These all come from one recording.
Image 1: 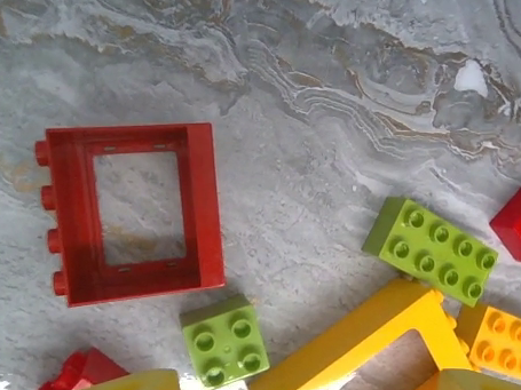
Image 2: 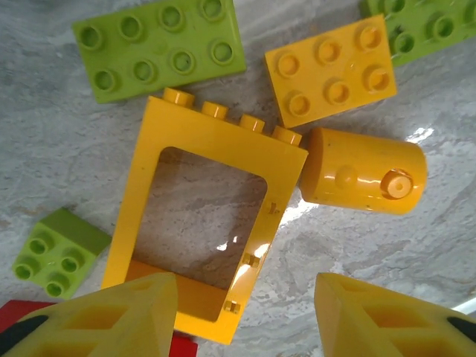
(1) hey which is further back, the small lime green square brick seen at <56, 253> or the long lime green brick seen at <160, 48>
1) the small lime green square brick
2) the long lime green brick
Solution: 1) the small lime green square brick
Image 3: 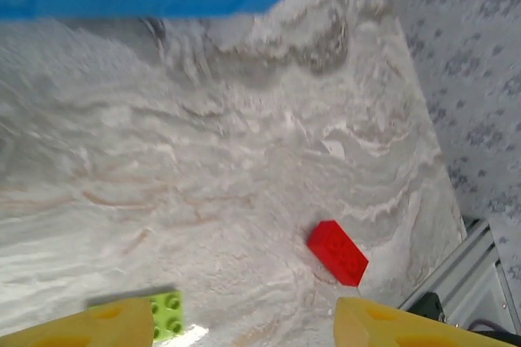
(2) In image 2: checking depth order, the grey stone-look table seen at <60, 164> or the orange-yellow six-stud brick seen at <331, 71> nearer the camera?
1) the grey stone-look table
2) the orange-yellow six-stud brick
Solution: 2) the orange-yellow six-stud brick
